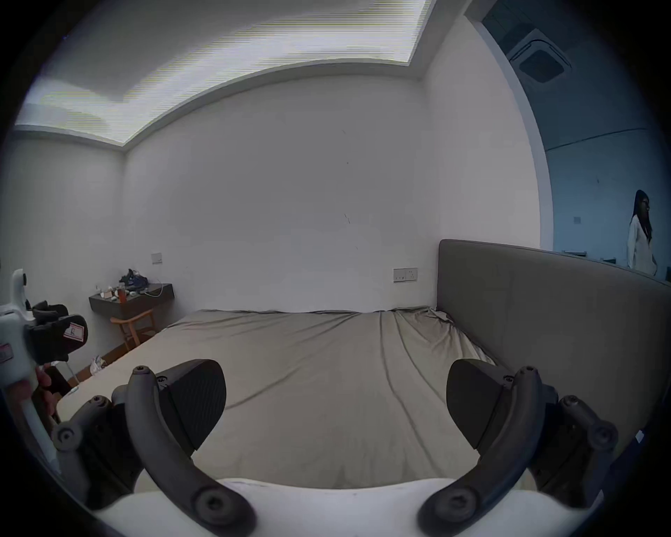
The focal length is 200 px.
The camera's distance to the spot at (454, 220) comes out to 112 cm.
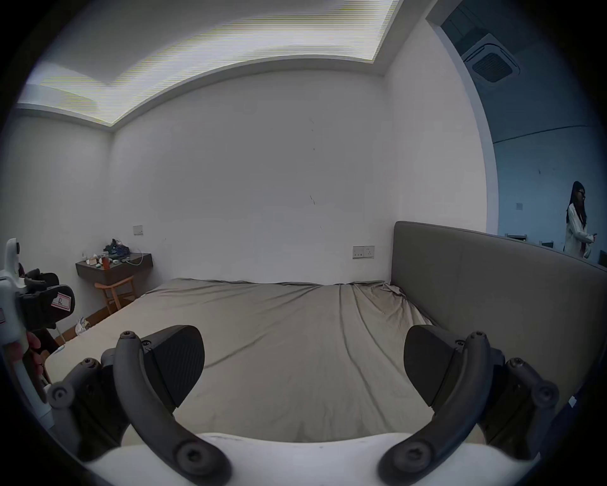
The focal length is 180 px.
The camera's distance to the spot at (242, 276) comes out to 141 cm.
